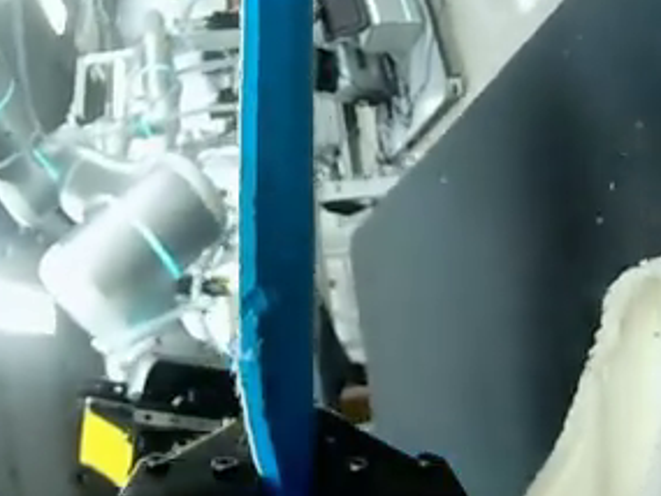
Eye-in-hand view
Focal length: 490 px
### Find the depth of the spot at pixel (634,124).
Around 183 mm.

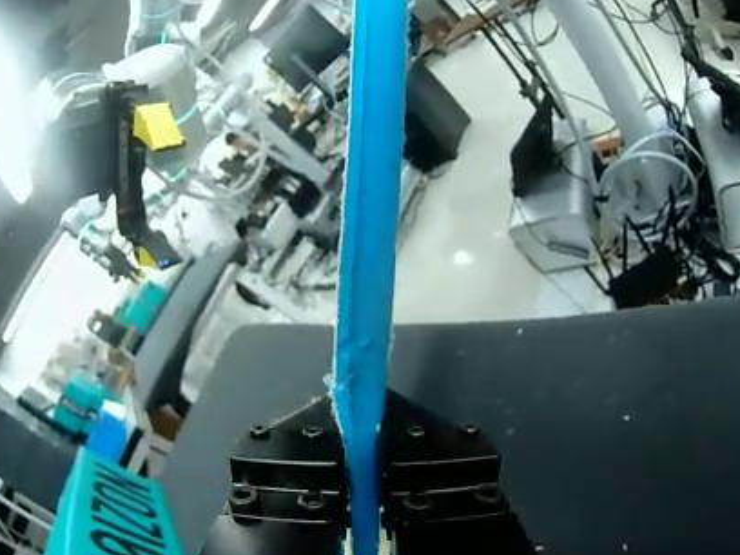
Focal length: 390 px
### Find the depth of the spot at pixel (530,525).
Around 155 mm.

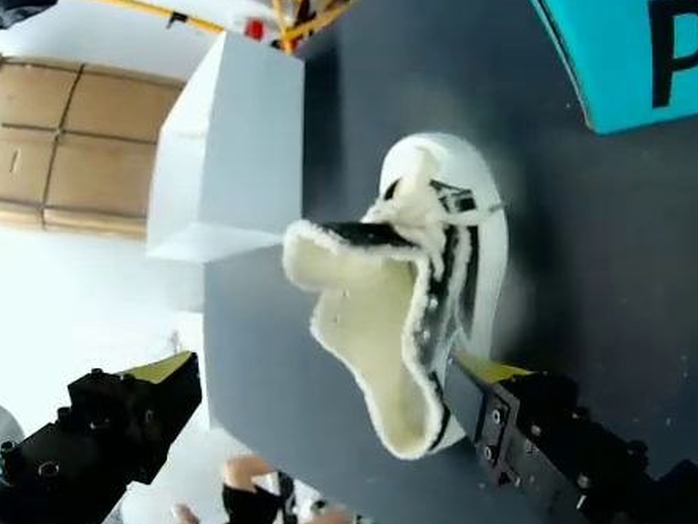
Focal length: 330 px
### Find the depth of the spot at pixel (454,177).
Around 214 mm.

